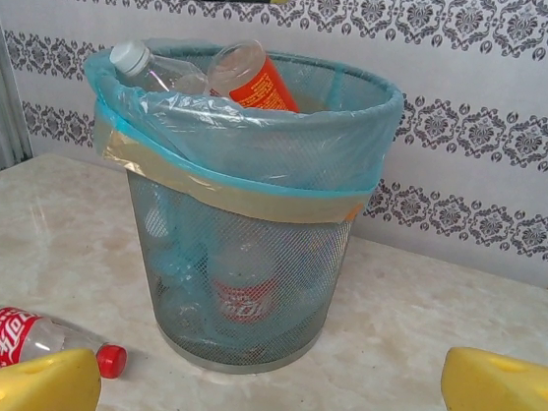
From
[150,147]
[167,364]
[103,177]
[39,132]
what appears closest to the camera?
[150,147]

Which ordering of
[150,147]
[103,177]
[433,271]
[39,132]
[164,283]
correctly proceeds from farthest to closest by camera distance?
[39,132] → [103,177] → [433,271] → [164,283] → [150,147]

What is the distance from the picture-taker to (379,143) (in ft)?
0.97

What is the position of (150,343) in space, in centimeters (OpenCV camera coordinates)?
(-13.9, 15.5, 42.4)

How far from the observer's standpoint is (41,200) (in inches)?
26.28

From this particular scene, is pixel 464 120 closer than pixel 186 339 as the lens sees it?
No

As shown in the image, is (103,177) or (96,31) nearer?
(96,31)

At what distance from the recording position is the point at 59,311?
0.45 m

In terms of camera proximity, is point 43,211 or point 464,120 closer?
point 464,120

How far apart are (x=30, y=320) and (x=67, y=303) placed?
0.11 meters

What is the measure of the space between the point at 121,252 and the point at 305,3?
17.23 inches

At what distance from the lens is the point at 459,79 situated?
518 mm

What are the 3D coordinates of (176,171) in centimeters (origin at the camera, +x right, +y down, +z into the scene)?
(-6.7, -2.3, 26.5)

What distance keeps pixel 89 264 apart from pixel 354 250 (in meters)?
0.40

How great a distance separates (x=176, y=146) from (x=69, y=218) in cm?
46.0

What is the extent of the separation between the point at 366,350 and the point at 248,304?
0.18 metres

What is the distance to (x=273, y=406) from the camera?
0.37 m

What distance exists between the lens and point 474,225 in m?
0.59

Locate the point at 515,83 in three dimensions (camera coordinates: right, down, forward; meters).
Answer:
(0.307, -0.156, 0.498)

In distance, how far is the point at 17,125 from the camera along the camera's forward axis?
812 millimetres

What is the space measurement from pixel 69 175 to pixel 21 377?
771mm

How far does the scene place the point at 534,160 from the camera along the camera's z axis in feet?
1.73

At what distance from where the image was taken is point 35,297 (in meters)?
0.47
